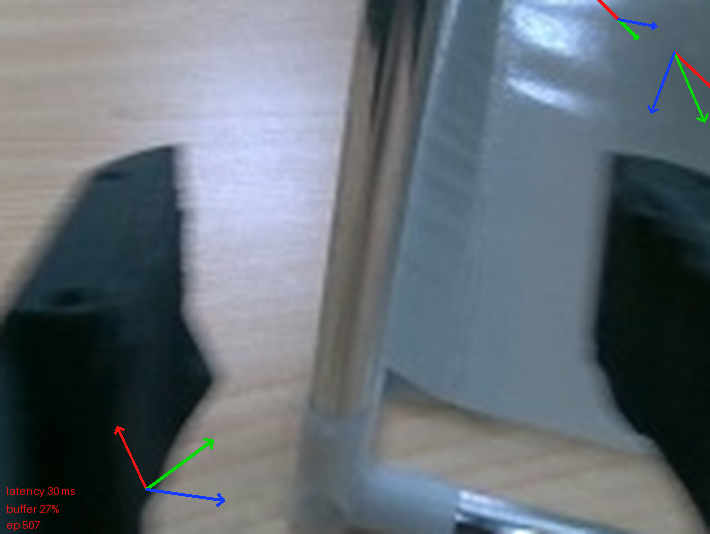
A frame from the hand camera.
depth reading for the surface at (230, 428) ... 177mm
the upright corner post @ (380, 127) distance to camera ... 116mm
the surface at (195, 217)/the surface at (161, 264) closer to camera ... the surface at (161, 264)
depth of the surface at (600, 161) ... 267mm
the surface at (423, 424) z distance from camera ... 185mm
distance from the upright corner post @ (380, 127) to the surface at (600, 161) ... 165mm
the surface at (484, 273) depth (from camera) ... 223mm
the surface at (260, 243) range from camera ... 219mm
